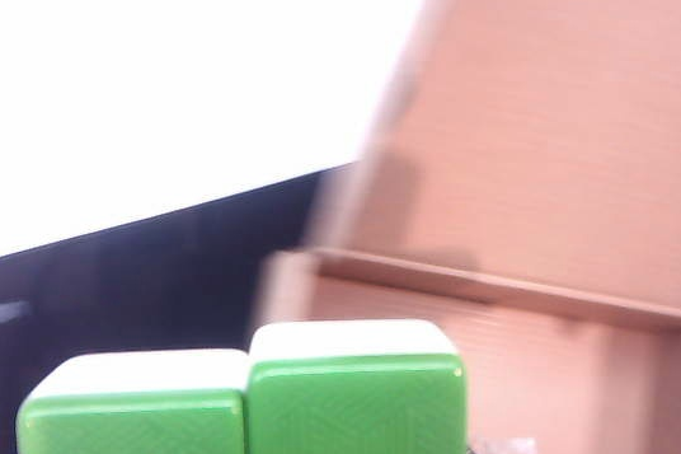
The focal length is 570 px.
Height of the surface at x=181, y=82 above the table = 0.000 m.
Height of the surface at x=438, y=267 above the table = 0.058 m.
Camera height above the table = 0.246 m.
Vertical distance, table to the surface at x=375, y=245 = 0.059 m.
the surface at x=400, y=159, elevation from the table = 0.071 m.
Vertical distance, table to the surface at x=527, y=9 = 0.080 m.
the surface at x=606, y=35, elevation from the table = 0.081 m.
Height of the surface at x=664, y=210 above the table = 0.071 m.
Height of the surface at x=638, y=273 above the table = 0.059 m.
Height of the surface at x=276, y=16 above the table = 0.000 m.
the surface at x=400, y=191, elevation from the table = 0.068 m.
